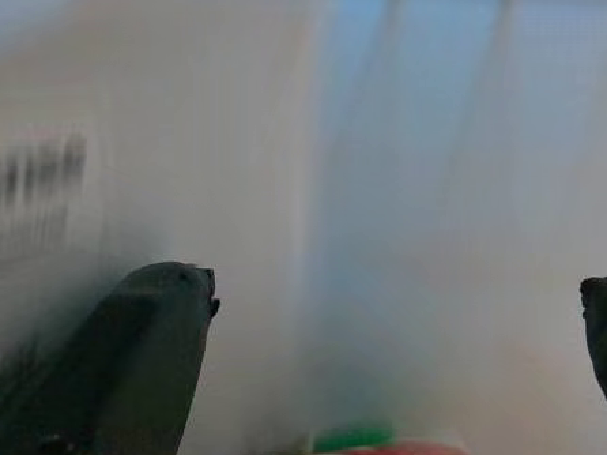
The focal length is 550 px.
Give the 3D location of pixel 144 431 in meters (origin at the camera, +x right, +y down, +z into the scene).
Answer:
(-0.020, 0.026, 0.072)

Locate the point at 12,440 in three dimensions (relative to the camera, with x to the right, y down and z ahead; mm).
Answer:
(-30, 22, 60)

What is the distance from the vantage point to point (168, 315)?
7.8 centimetres

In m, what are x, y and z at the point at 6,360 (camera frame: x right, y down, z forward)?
(-0.042, 0.019, 0.081)

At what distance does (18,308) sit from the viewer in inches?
3.19

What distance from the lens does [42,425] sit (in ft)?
0.200

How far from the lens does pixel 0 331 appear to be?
8.0 centimetres

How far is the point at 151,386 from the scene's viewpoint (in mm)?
73

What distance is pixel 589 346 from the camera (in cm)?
9.5

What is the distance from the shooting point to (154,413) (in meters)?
0.075

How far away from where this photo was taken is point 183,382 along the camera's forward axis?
8.6 centimetres

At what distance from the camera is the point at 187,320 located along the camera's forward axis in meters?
0.085
